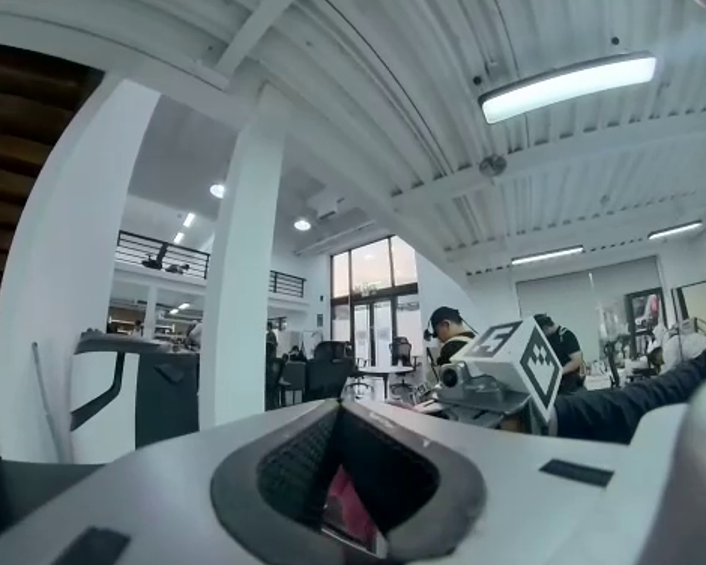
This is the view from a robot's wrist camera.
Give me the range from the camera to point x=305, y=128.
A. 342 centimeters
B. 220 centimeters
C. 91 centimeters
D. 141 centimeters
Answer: D
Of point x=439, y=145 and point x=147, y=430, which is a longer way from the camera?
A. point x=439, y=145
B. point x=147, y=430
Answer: A
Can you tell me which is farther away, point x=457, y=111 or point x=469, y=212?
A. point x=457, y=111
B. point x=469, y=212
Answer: B
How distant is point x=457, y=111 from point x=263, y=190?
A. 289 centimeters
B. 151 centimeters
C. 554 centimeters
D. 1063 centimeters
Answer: B
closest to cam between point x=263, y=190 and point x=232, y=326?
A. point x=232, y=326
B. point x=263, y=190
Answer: A
